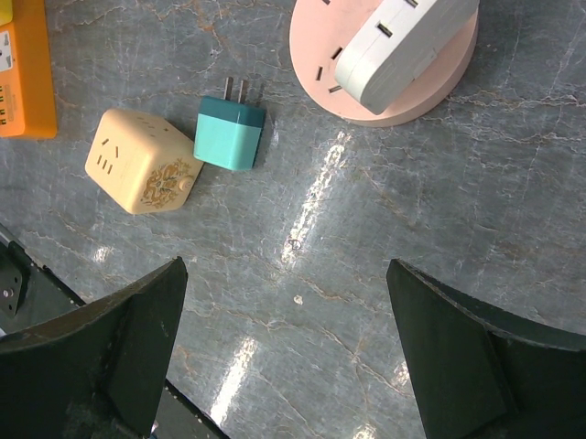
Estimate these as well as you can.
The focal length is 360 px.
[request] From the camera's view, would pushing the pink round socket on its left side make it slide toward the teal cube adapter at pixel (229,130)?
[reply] No
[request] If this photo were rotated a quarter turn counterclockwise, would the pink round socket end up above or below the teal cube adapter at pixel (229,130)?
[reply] Above
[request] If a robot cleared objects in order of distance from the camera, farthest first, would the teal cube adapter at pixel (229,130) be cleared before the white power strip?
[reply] Yes
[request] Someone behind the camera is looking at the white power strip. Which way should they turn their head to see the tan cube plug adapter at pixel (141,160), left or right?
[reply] Left
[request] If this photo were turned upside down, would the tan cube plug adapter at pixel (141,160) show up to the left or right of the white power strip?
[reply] Right
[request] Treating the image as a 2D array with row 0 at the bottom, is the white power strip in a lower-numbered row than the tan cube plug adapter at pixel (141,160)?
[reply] No
